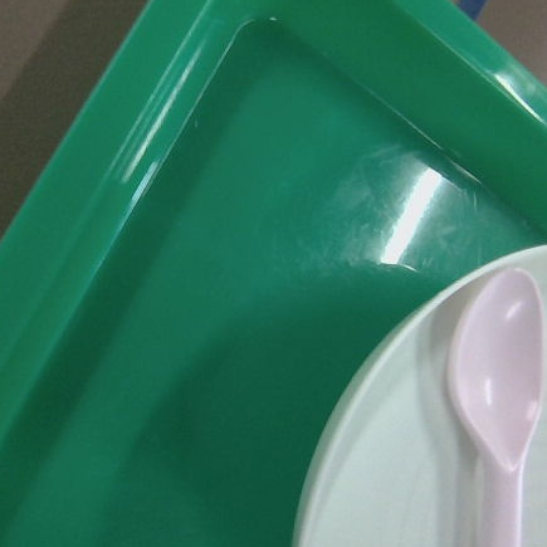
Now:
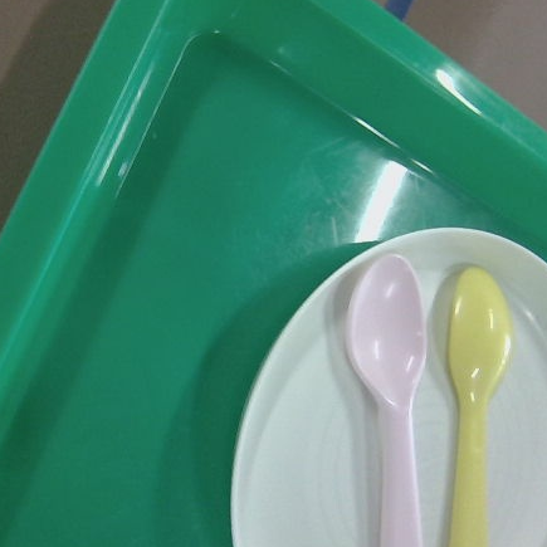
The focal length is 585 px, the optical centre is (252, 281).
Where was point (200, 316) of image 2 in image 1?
[229, 327]
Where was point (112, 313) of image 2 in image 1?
[132, 316]
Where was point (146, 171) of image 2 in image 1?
[183, 163]
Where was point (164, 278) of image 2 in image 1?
[192, 282]
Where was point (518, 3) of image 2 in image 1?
out of view
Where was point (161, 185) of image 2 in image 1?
[198, 180]
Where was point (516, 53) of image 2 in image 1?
out of view
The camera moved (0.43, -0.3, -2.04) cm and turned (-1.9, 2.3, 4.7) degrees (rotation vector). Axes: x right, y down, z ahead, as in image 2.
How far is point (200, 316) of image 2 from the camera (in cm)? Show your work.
Same point in image 1: (229, 327)
Lens distortion: small
With the camera's turn undone = (229, 327) rotated by (1.9, -2.3, -4.7) degrees = (209, 310)
Parallax in x = 209 - 200 = 9 px, too small to triangulate
Depth ≈ 20.6 cm
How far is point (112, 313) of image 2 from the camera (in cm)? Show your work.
Same point in image 1: (132, 316)
Lens distortion: small
With the camera's turn undone = (132, 316) rotated by (1.9, -2.3, -4.7) degrees = (110, 308)
Parallax in y = 308 - 313 = -5 px, too small to triangulate
Depth ≈ 19.3 cm
